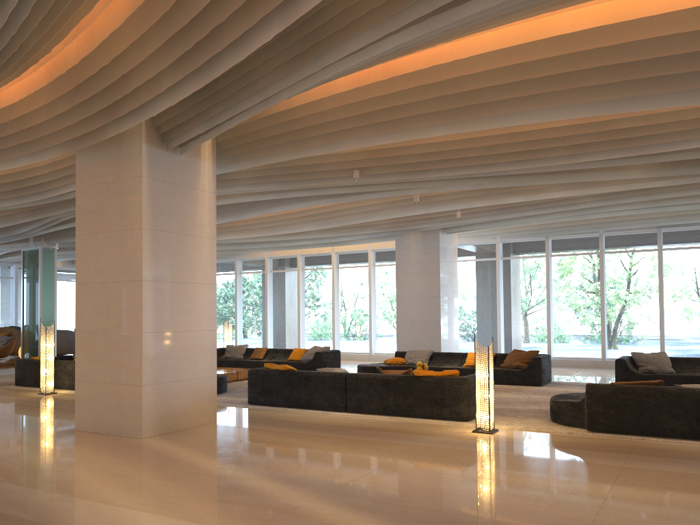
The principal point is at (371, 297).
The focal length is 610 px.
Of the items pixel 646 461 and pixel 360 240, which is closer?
pixel 646 461

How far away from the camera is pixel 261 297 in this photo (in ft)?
70.3

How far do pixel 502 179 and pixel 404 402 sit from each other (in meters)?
3.90

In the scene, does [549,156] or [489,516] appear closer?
[489,516]

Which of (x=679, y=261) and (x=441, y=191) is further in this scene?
(x=679, y=261)

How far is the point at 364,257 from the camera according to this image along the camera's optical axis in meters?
19.4

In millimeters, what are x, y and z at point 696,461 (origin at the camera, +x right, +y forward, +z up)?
(3114, 5804, -1566)

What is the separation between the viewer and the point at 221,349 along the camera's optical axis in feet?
53.6

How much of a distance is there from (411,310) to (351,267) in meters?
4.47

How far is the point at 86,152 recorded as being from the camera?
7763 mm

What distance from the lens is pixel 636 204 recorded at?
12.1m

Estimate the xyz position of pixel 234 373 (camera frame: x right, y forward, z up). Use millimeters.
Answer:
(-2958, 13165, -1652)

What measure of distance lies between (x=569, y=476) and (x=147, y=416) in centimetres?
481

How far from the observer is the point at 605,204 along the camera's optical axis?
11.7m

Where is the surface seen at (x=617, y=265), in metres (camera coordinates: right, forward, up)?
(6.40, 15.74, 0.83)

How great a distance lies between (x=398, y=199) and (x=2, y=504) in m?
9.20

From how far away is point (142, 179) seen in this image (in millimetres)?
7250

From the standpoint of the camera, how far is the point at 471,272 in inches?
696

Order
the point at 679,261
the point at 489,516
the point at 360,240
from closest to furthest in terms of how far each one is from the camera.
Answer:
the point at 489,516, the point at 679,261, the point at 360,240

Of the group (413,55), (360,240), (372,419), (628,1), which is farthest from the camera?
(360,240)

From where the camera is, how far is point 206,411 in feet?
26.5

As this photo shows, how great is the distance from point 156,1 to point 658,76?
469 centimetres

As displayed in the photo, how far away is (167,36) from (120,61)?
1068mm
